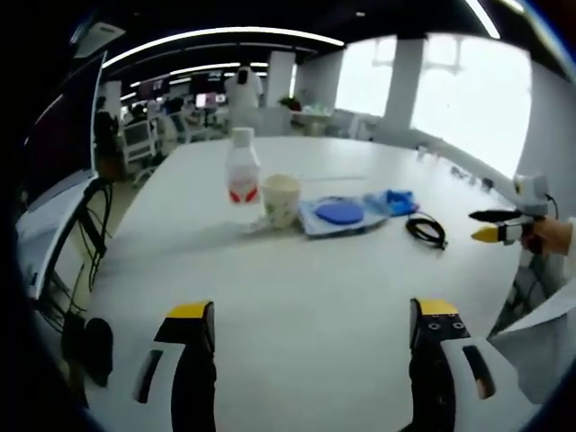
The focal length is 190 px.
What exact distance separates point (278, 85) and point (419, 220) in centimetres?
579.7

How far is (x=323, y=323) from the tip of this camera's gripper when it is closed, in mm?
116

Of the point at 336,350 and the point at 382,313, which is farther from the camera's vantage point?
the point at 382,313

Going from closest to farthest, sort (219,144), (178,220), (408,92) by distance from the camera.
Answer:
(178,220) → (219,144) → (408,92)

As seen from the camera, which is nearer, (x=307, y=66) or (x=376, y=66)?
(x=376, y=66)

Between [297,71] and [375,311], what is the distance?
741.3 cm

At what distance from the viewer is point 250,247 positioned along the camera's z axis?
303mm

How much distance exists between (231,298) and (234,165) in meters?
0.185

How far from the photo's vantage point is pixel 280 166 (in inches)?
24.17

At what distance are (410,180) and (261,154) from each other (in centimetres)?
60.8

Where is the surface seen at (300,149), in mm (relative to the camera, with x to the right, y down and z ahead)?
(-31, -313, 800)

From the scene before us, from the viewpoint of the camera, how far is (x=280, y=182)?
0.338 metres

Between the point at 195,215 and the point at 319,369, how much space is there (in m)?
0.354

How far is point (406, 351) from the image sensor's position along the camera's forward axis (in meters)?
0.176

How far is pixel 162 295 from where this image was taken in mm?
196

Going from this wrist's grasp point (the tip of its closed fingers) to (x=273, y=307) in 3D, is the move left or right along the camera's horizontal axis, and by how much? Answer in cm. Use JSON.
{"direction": "left", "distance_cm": 4.0}

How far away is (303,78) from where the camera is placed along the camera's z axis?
5.105 m

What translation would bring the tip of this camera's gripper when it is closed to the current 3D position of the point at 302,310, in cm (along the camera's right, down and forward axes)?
(-0.3, 6.2, 9.9)

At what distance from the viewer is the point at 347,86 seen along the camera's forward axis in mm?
3470

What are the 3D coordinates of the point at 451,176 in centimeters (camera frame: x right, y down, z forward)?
(91.5, -28.2, 93.8)

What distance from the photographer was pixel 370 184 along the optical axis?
1.876 ft

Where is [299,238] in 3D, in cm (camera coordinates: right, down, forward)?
(-1.4, 3.0, 33.6)

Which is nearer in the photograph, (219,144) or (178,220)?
(178,220)

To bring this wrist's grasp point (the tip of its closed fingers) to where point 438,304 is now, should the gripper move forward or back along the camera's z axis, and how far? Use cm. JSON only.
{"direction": "back", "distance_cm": 3.4}

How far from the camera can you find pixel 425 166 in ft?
3.230

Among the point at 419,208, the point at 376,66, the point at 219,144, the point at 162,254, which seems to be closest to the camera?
the point at 162,254
